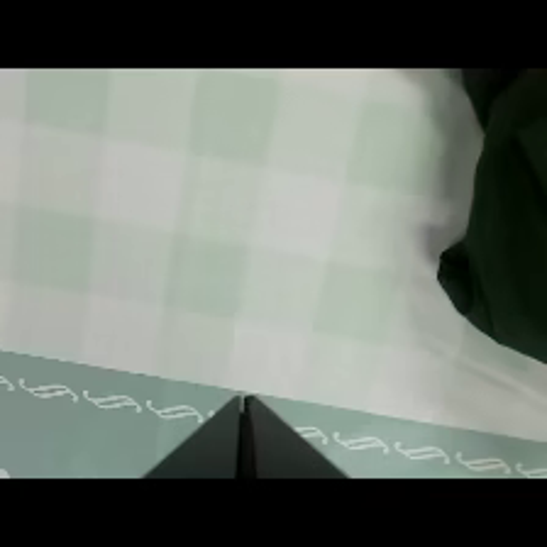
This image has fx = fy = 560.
What's the distance to the surface at (257,379) from the camera position?

Around 0.322m.

Find the depth of the surface at (418,372).

Depth: 0.319m.

Camera distance of the surface at (150,133)?

It's about 0.283m away.

Checking: how far is the surface at (257,379) from the surface at (418,372)?

I get 0.092m.

Please tell me the depth of the surface at (311,391) as seen from the camera.

I'd say 0.324m.

Distance of the surface at (435,233) from the lens?

It's about 0.297m away.

